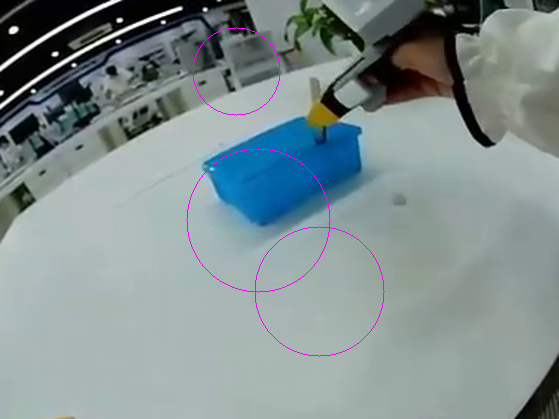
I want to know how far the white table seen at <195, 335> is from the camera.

0.23 m.

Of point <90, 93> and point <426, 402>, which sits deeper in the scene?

Point <90, 93>.

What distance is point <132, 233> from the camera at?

0.40 m.

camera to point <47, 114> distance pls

4.14 m.

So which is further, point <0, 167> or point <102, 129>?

Point <0, 167>.

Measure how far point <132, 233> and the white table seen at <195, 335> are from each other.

0.23 m.

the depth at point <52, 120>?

4.20 m.

